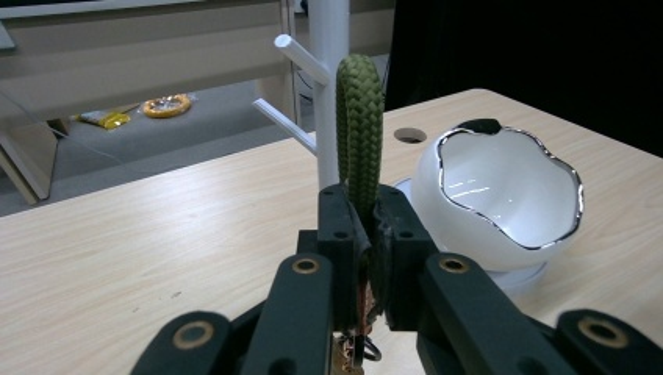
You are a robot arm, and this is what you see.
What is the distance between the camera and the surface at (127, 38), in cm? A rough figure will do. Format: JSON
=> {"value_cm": 134}
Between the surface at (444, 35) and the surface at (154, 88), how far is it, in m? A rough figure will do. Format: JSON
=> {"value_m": 1.26}
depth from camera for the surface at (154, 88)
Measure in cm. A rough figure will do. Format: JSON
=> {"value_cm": 151}
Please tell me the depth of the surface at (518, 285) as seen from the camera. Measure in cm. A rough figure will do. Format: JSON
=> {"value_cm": 29}
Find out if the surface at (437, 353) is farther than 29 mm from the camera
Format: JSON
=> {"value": true}
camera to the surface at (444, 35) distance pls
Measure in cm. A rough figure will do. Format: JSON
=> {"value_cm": 132}
